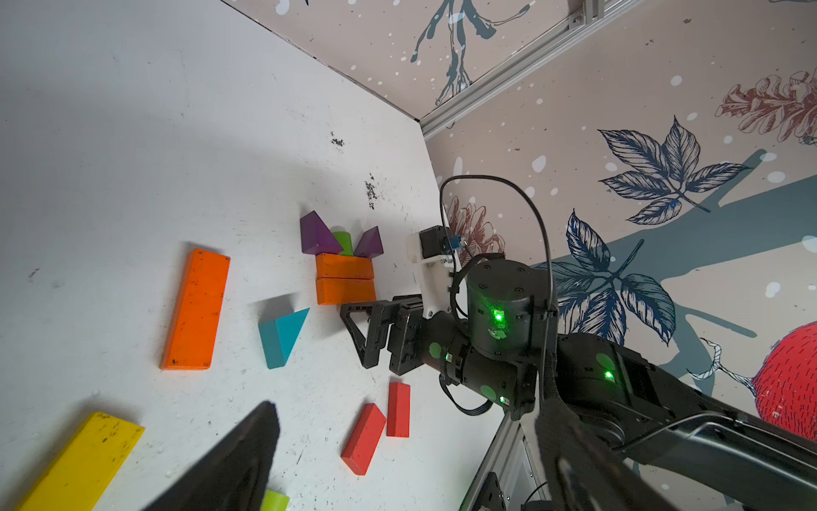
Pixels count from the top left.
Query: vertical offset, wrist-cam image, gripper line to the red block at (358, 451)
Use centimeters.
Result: 23.4 cm down
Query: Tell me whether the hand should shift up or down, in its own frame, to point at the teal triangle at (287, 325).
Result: Down
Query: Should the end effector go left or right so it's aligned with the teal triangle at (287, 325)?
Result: Left
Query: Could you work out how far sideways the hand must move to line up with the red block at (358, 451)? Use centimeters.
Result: 5.2 cm to the left
